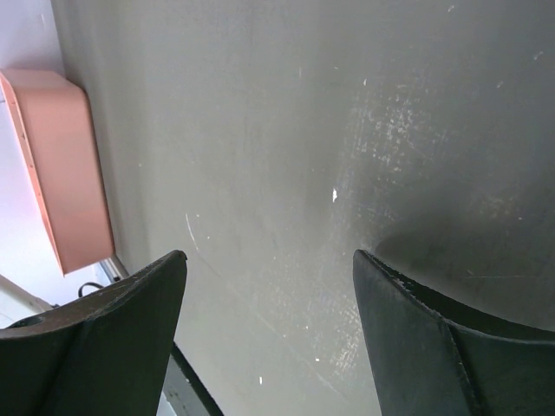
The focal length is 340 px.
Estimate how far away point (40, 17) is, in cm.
56.6
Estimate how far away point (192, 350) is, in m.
0.390
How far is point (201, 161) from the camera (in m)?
0.256
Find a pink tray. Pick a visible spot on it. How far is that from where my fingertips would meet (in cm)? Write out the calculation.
Where the fingertips would meet: pixel (268, 257), depth ≈ 14.9 cm
Pink tray: pixel (48, 107), depth ≈ 43.8 cm
Forward = object depth − fingertip depth = 43.8 − 14.9 = 28.9 cm
Right of the fingertips ≈ -29.4 cm
Down from the fingertips ≈ -15.5 cm
Distance = √(forward² + right² + down²) = √(28.9² + (-29.4)² + (-15.5)²) = 44.0 cm
